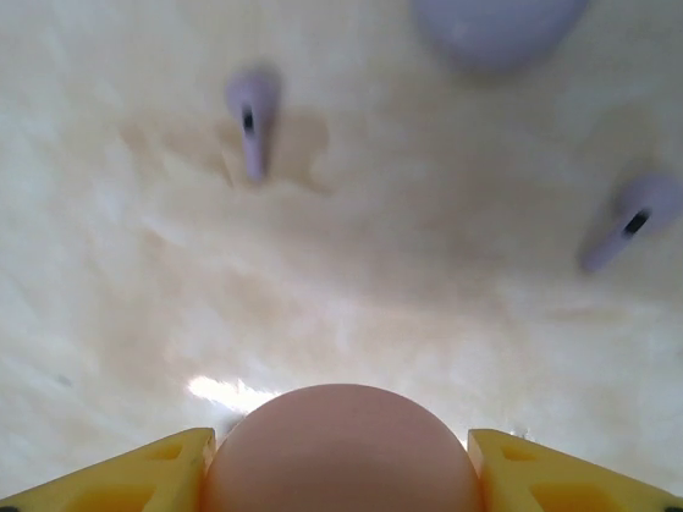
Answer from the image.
distance camera point column 450, row 276
Answer in meters. about 0.155 metres
Straight-line distance, point column 414, row 1 to point column 359, row 139, in meters? about 0.042 metres
How far from the camera would you say point column 650, row 314 is, in meters? about 0.144 metres
What's the depth to point column 528, row 93, in meters? about 0.144 metres
camera to point column 414, row 1 distance pls
Answer in meters. about 0.133 metres
How far away does point column 352, row 227 sit from the point where this was shot, in meters? about 0.160 metres
If you stretched a string from point column 543, row 202 straight to point column 450, row 276, how long would it be, in meters? about 0.036 metres
